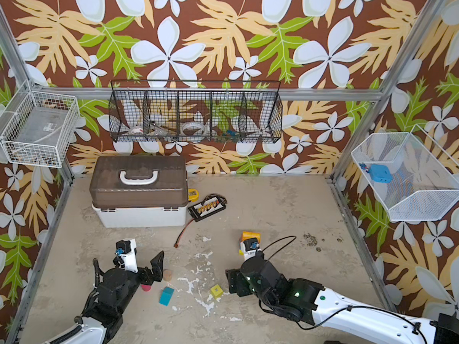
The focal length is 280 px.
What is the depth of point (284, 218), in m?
1.10
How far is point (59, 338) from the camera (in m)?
0.51
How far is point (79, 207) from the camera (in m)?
1.12
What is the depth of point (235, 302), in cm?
88.6
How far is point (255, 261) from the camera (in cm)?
63.0
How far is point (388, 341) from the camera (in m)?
0.47
